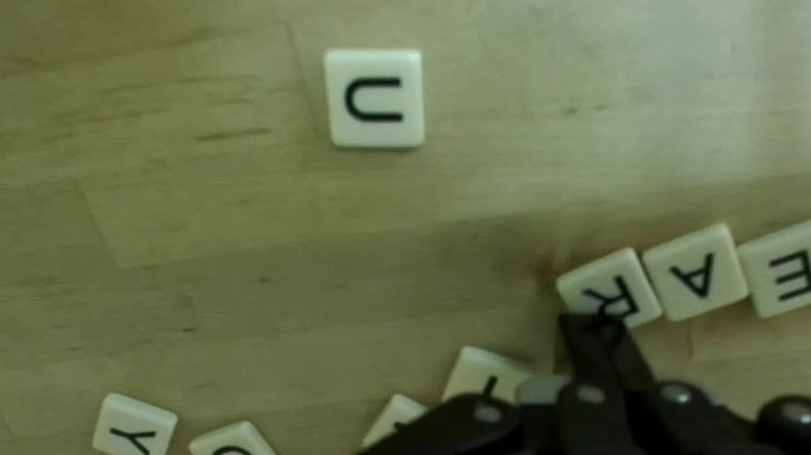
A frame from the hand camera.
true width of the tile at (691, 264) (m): 0.019
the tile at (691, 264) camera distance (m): 0.161
